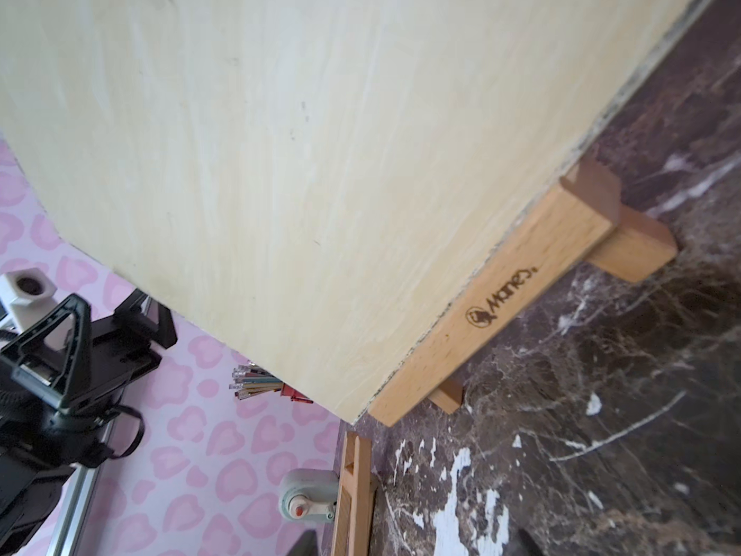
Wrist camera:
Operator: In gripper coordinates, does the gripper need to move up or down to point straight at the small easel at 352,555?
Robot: down
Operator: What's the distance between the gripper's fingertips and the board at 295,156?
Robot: 5.1 in
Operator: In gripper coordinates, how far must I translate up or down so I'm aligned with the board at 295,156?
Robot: up by 2.9 in
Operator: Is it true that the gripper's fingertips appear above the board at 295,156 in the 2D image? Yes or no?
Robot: no
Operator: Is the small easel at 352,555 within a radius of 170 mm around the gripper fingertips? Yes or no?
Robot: no
